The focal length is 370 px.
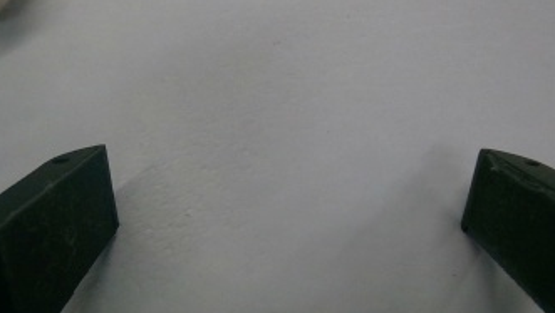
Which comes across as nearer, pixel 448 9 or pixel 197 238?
pixel 197 238

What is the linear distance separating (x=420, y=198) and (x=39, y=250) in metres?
0.091

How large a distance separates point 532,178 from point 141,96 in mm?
102

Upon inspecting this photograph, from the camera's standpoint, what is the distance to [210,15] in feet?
0.420

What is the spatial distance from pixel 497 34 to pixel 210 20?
0.333ft

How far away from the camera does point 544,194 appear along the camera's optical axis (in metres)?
0.065

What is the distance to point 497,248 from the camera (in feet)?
0.258

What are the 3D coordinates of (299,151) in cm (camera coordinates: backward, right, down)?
(-10.7, 0.6, -0.1)

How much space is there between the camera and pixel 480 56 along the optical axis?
0.128 metres

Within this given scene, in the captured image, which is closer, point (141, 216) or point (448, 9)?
point (141, 216)

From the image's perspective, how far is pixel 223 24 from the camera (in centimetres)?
12.7

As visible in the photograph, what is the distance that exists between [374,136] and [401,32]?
0.146 feet

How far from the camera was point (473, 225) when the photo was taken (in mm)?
92

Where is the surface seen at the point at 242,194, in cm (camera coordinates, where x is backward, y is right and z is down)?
(-10.0, -1.0, 1.1)

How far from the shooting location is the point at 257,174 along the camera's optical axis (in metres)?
0.103

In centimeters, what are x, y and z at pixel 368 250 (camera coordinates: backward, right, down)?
(-9.5, 2.4, 2.5)

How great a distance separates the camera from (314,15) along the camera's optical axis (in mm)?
131

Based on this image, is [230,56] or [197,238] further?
[230,56]

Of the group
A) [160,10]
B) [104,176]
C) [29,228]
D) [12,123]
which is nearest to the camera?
[29,228]

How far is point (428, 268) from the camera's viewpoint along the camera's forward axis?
94 mm

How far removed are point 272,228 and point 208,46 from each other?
65 mm

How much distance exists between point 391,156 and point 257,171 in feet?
0.130

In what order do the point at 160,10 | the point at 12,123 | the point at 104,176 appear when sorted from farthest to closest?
the point at 160,10
the point at 12,123
the point at 104,176
